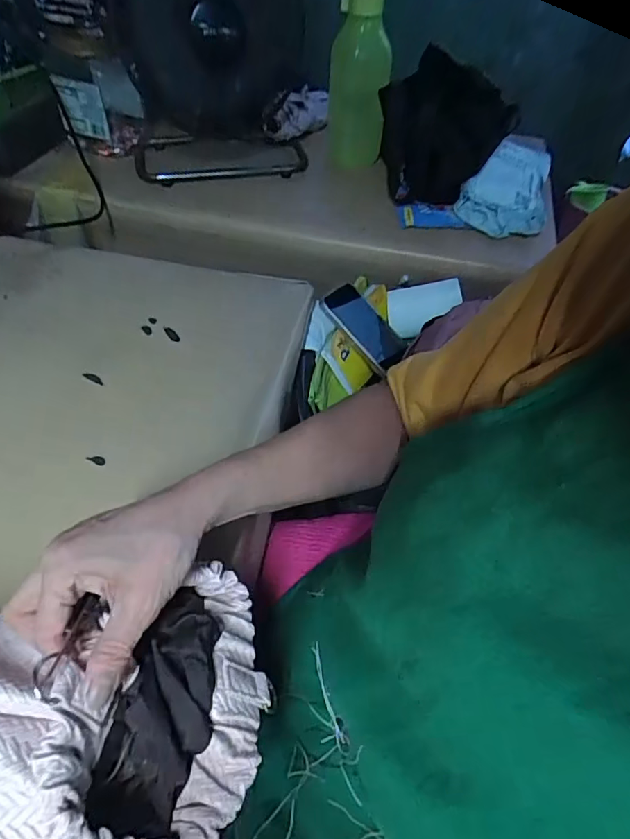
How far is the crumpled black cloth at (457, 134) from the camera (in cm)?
77.0
